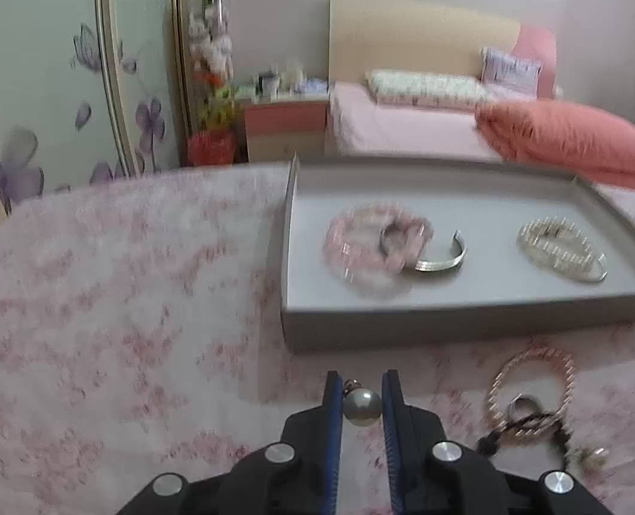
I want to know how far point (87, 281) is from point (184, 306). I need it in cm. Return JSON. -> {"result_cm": 10.7}
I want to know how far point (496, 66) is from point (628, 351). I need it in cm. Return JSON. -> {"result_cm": 223.2}
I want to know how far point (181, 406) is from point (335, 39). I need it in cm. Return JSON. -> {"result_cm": 217.8}
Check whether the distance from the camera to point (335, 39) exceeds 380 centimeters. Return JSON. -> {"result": false}
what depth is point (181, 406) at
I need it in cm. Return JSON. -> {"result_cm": 17.9}
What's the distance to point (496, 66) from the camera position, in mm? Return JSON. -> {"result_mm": 1829}
